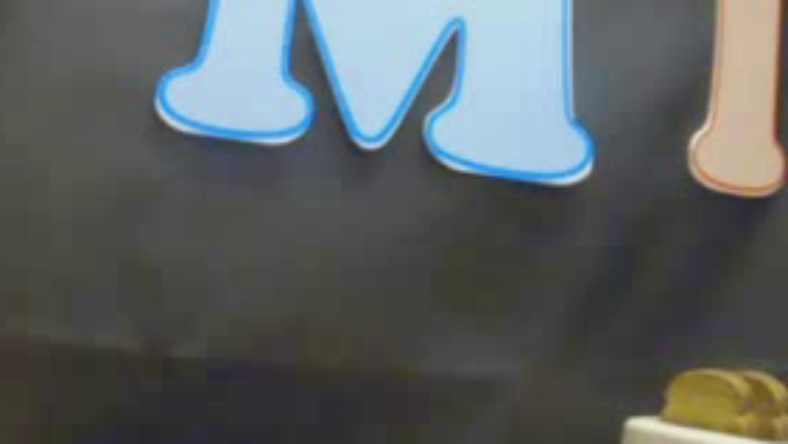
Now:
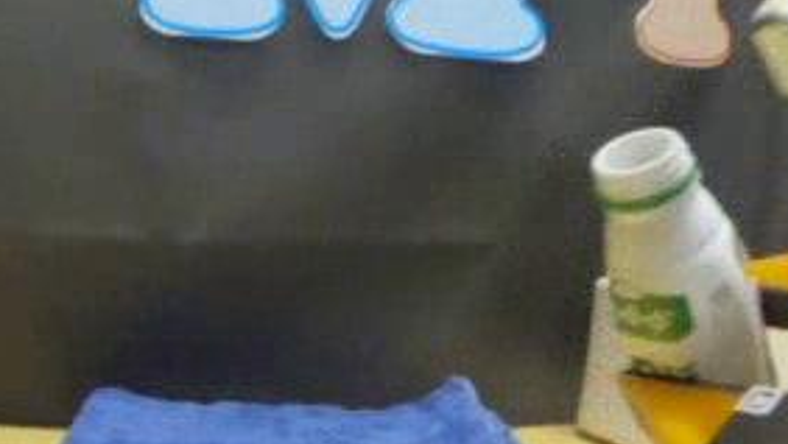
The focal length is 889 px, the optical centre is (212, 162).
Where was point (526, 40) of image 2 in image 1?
[572, 162]
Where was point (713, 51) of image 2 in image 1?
[767, 179]
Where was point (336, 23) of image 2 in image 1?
[368, 132]
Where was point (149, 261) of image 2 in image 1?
[139, 372]
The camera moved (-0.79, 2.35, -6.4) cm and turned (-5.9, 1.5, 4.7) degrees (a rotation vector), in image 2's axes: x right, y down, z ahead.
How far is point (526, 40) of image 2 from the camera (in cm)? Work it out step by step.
Match in image 1: (572, 162)
Lens distortion: too large to triangulate
Depth ≈ 78.7 cm
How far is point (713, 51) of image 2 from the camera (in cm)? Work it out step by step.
Match in image 1: (767, 179)
Lens distortion: too large to triangulate
Depth ≈ 82.9 cm
